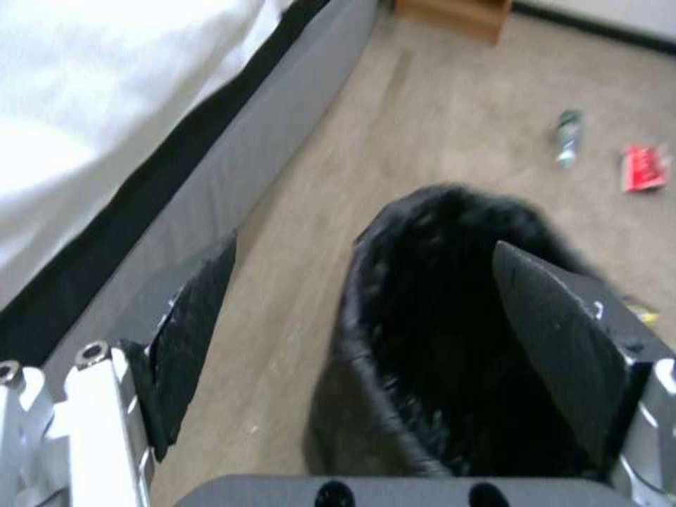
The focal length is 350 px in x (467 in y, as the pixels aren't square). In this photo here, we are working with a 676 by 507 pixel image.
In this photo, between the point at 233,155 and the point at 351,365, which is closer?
the point at 351,365

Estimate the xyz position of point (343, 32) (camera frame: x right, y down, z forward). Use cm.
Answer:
(1.8, -43.2, 90.7)

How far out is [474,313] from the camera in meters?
0.44

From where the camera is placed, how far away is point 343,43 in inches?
36.79

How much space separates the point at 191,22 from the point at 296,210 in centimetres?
43.3

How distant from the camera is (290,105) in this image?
723 millimetres

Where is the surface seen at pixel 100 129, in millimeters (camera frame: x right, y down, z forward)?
(-175, -67, 253)

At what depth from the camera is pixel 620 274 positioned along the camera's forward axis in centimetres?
73.2

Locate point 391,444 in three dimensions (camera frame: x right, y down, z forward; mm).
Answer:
(41, 110, 258)

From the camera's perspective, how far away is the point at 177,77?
1.026 feet

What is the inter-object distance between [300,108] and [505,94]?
707 millimetres

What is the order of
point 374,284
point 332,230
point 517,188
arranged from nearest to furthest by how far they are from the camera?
point 374,284 → point 332,230 → point 517,188

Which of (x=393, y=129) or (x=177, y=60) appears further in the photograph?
(x=393, y=129)

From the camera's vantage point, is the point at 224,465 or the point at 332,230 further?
the point at 332,230

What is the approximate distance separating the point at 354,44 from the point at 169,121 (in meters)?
0.81

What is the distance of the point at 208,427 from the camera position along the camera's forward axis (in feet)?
1.62

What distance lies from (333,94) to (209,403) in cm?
67.8

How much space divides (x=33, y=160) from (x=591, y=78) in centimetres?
152.9

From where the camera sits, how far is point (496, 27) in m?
1.24

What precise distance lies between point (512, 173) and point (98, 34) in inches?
35.15

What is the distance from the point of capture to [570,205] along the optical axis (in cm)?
83.5

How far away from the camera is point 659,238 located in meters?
0.80

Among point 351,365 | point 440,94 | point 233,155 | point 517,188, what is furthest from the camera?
point 440,94
